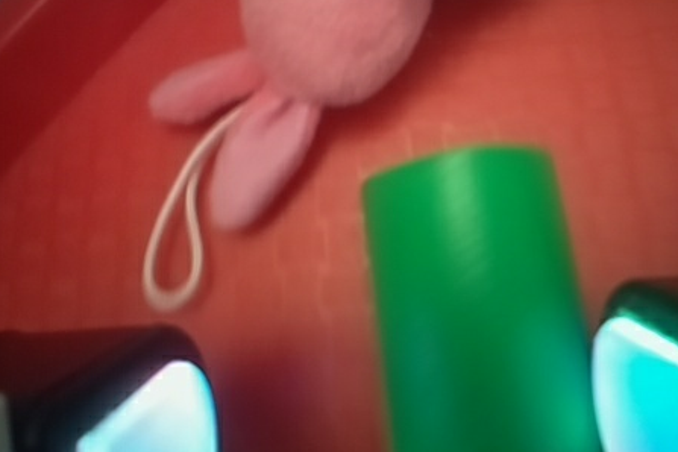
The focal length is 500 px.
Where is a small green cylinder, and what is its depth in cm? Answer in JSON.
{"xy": [481, 316], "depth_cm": 6.5}
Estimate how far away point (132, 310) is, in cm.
9.4
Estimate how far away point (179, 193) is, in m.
0.10
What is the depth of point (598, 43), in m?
0.10
